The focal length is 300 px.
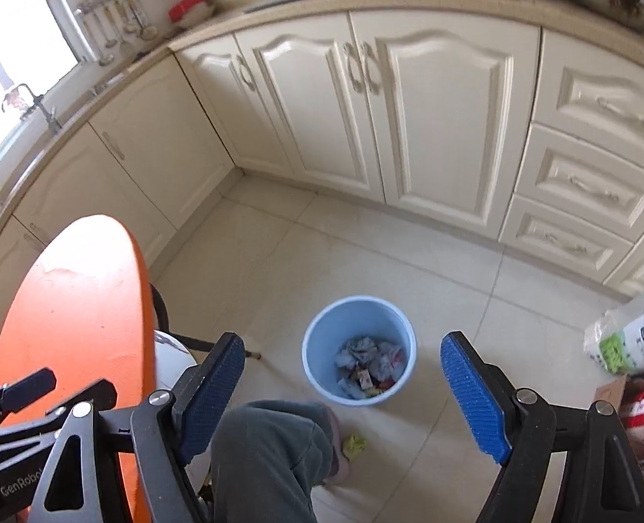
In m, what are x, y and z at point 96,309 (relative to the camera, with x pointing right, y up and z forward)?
(-0.236, -0.051, 0.245)

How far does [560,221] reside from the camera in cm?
57.9

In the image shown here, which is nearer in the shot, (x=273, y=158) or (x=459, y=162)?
(x=459, y=162)

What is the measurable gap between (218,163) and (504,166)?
1.152 meters

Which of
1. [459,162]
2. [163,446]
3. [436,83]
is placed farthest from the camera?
[459,162]

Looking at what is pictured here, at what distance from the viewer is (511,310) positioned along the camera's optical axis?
2.487 feet

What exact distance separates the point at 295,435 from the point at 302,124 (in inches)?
33.03

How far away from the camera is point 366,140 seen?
79.0 centimetres

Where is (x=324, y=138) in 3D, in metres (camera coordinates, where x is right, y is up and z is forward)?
(0.005, 0.381, 0.878)

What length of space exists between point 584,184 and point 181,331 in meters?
1.319

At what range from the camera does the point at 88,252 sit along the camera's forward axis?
30.7 cm

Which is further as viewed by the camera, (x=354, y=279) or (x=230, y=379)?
(x=354, y=279)

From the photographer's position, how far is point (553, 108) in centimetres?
38.9

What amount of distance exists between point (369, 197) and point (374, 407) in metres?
0.679

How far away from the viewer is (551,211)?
0.581 m

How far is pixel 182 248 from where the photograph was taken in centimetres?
126.6

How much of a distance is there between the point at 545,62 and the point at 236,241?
116.5cm

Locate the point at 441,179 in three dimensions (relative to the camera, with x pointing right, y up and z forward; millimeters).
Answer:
(323, 224, 752)

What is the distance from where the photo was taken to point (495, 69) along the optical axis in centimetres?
40.9

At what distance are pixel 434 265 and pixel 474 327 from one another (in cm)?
24.1

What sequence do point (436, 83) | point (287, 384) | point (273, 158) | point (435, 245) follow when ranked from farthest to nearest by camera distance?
1. point (273, 158)
2. point (435, 245)
3. point (287, 384)
4. point (436, 83)

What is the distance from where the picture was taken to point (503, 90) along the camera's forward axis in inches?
17.13

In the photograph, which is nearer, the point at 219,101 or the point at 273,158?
the point at 219,101
